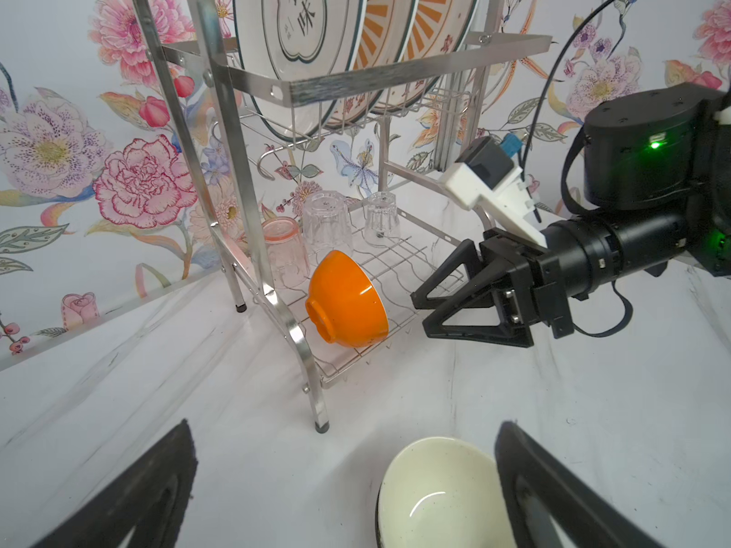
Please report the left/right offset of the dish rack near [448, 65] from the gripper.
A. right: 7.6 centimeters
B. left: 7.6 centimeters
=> A
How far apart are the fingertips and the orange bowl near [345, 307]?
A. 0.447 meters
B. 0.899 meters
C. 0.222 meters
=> C
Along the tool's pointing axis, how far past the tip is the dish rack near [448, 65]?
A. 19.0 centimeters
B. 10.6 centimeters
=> A
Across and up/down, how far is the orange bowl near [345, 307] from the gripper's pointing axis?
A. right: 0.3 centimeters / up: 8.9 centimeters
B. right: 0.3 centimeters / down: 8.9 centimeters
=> B
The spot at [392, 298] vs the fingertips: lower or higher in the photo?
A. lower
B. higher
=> B
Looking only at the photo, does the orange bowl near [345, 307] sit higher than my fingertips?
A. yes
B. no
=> A
